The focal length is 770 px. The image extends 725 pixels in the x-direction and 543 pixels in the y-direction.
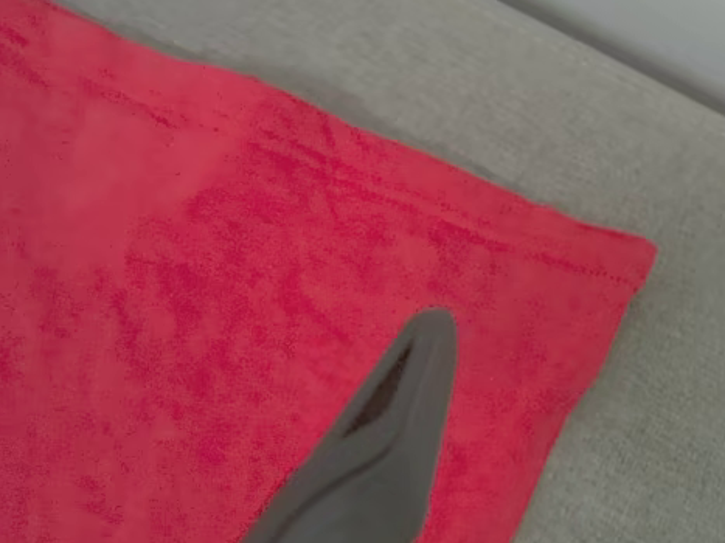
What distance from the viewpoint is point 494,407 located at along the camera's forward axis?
20.9cm

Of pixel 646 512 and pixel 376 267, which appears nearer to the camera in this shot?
pixel 646 512

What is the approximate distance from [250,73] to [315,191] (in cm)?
5.4

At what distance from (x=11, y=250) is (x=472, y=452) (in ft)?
0.497

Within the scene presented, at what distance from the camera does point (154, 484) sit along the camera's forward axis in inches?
8.89

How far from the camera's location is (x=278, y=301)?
9.33 inches

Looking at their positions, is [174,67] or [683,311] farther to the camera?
[174,67]

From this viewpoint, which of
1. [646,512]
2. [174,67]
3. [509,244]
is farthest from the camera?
[174,67]

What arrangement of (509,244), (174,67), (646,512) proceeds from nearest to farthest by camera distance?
(646,512) → (509,244) → (174,67)

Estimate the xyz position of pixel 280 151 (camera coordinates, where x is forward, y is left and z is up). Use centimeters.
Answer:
(25.6, 2.4, 3.8)

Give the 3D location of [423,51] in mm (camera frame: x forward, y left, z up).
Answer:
(268, -20, 76)

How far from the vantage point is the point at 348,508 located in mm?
78

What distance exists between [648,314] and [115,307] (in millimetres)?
153

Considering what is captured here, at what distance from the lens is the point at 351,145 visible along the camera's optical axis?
252 mm

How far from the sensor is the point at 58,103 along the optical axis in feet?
0.934

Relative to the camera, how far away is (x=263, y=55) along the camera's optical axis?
277mm

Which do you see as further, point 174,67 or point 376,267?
point 174,67

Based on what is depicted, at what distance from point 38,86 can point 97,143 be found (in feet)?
0.110

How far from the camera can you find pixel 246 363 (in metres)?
0.232

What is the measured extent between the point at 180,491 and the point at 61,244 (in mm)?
86

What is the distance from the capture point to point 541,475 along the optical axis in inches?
7.86

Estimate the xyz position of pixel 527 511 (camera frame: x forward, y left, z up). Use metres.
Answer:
(0.197, -0.042, -0.063)

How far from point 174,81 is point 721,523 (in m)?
0.219
